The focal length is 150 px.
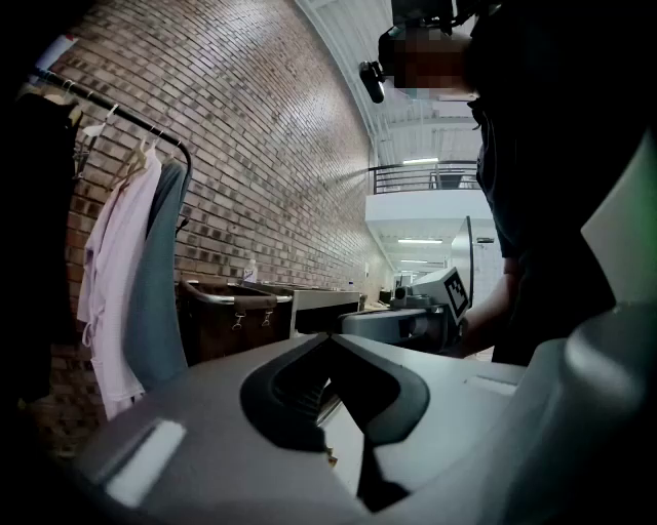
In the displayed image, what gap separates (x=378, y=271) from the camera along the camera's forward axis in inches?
192.13

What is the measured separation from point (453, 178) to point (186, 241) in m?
4.326

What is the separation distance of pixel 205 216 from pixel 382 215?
10.181 feet

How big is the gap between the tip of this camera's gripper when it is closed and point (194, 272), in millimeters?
819

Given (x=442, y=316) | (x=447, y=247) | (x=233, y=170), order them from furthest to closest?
(x=447, y=247)
(x=233, y=170)
(x=442, y=316)

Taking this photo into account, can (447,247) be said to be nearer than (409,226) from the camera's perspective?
No

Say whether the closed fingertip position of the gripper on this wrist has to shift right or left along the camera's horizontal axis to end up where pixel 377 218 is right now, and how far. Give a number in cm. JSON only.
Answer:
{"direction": "right", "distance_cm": 102.2}

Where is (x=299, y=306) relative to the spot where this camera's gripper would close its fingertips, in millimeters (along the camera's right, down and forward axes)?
(-125, 127, 483)

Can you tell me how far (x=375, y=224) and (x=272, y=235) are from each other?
9.235 ft

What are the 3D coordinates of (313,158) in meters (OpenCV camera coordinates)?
(-0.160, -1.084, 1.458)

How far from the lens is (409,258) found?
5193mm

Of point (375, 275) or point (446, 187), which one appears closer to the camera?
point (446, 187)

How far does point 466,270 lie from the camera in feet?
3.741

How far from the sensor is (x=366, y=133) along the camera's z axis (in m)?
3.631

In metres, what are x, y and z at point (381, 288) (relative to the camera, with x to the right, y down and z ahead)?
(1.910, 1.020, 5.409)

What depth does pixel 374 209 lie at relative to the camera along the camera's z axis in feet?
10.502

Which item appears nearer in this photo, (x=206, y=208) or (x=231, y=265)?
(x=206, y=208)

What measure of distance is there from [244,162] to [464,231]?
193.1 cm

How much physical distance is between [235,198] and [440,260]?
230.43 inches

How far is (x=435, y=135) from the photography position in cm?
329.3

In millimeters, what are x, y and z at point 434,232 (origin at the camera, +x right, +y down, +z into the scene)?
(2533, -682, 3253)

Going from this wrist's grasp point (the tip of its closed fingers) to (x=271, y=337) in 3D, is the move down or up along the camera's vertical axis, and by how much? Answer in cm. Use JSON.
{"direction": "down", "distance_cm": 22.8}

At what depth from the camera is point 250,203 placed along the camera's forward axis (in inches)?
34.56

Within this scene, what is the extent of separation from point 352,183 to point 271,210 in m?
1.969

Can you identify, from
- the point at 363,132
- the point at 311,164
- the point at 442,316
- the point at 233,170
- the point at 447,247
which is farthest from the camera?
the point at 447,247

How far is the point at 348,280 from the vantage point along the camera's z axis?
2542mm

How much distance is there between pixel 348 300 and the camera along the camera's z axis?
3.315 ft
